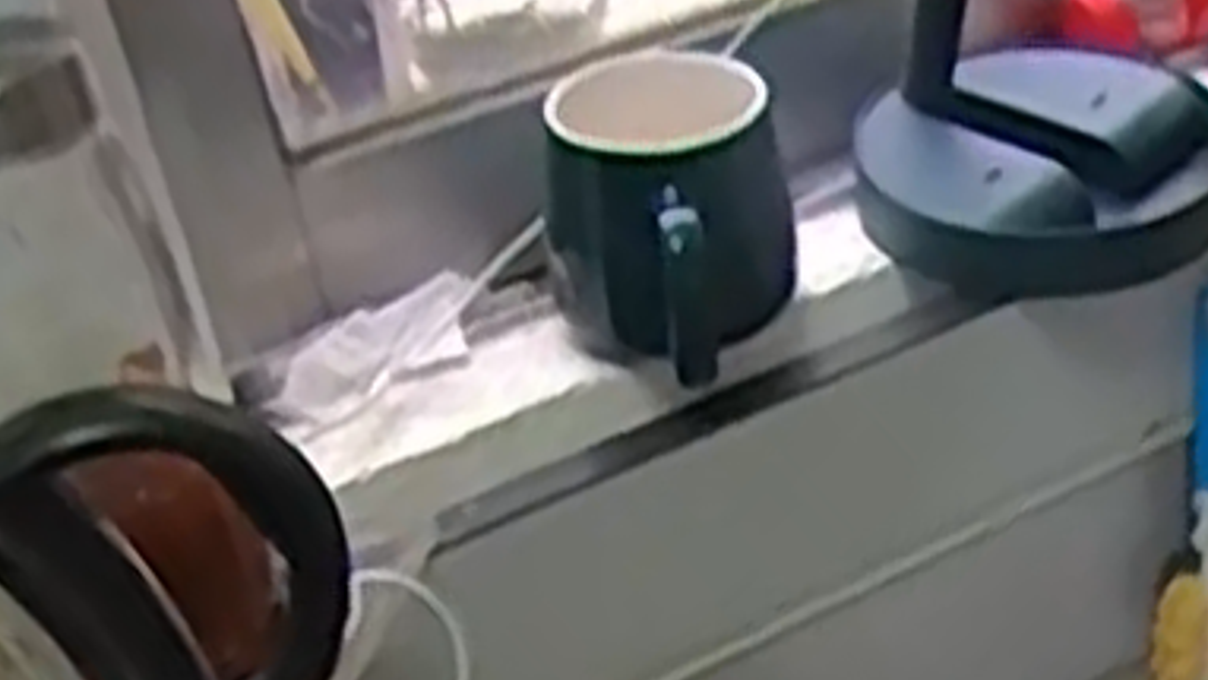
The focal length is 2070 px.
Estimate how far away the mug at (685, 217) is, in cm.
77.5
